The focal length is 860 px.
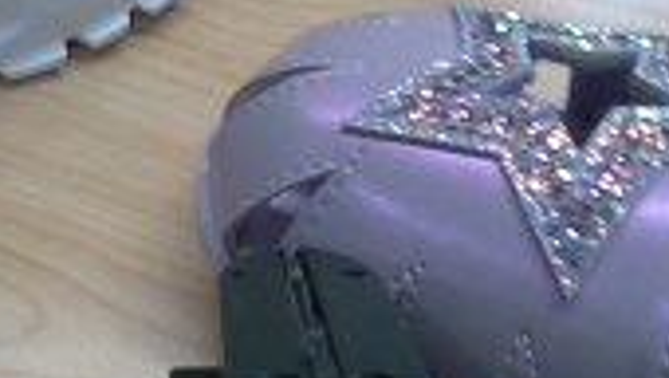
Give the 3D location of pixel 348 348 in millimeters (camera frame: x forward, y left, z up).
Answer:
(82, -1, -15)

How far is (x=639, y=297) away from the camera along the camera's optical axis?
0.318ft

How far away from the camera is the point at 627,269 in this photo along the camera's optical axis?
0.333ft

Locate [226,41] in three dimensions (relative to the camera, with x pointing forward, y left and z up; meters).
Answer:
(0.178, 0.023, 0.030)

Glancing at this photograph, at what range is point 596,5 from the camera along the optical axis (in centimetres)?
19.7

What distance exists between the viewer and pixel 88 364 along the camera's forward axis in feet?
0.42

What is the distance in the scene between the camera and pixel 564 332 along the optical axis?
0.09 m

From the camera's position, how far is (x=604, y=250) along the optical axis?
9.9 centimetres

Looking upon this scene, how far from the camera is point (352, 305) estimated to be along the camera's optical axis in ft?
0.30

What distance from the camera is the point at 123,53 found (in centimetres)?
17.3

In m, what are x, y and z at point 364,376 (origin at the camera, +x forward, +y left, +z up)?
(0.078, -0.003, -0.017)

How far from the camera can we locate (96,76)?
167 millimetres
